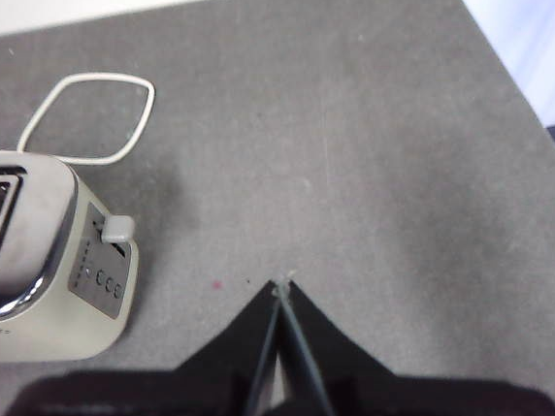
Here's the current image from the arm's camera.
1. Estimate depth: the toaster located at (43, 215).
about 36.2 centimeters
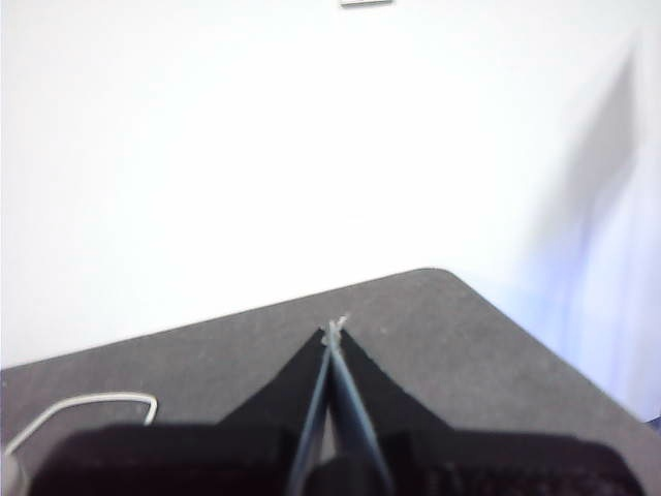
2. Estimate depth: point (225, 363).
about 68.3 centimeters
